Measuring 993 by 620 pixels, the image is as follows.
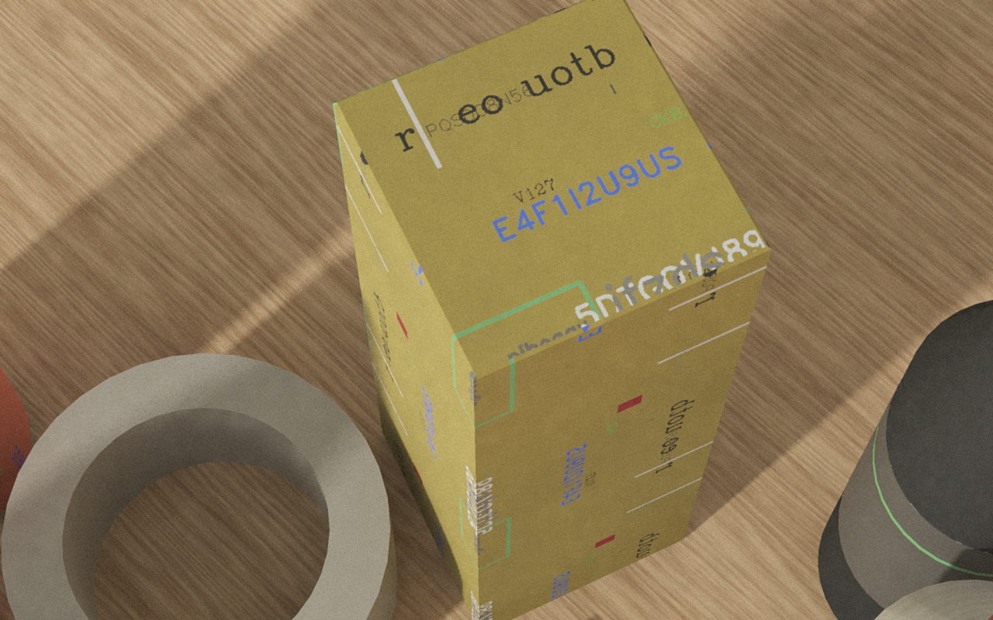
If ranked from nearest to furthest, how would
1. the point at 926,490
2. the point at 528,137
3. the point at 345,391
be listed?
1. the point at 528,137
2. the point at 926,490
3. the point at 345,391

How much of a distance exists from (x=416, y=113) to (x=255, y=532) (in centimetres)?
22.2

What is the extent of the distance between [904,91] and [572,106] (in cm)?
27.6

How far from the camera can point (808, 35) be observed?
0.683m

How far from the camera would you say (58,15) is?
0.685m

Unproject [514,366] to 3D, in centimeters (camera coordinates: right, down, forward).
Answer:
(0.4, 1.2, 40.8)

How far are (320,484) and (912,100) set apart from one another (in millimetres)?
250

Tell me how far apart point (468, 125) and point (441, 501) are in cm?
15.4

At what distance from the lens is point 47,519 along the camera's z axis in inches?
22.15

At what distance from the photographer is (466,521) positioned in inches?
20.18

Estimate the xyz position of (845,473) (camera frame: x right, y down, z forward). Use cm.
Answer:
(10.9, 5.2, 61.9)

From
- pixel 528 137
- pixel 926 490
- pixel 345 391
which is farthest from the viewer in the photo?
pixel 345 391

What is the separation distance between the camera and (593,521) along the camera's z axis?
0.543 meters

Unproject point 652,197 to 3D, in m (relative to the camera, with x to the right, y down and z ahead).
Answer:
(0.033, -0.024, 0.420)

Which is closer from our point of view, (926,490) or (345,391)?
(926,490)

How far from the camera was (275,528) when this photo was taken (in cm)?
61.2

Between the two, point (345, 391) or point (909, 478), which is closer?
point (909, 478)

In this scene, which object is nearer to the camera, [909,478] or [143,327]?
[909,478]

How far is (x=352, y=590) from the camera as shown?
0.555 meters

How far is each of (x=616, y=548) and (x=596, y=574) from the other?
21 millimetres

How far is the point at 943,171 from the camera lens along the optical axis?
0.662m

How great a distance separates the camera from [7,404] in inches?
23.15

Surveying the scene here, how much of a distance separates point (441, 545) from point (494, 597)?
0.035 metres
